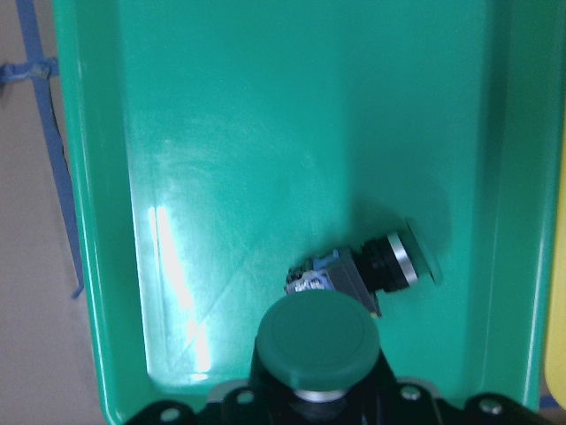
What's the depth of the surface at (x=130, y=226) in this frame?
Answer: The camera is 24.1cm from the surface at (x=130, y=226).
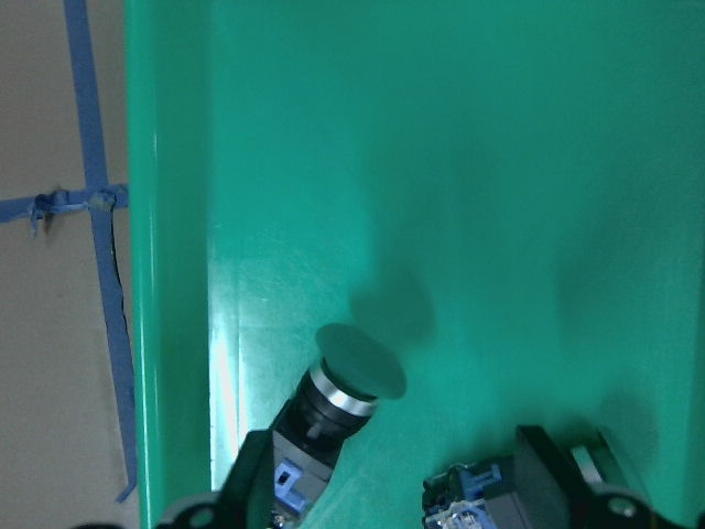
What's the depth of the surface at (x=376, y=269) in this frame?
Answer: The camera is 20.9cm from the surface at (x=376, y=269).
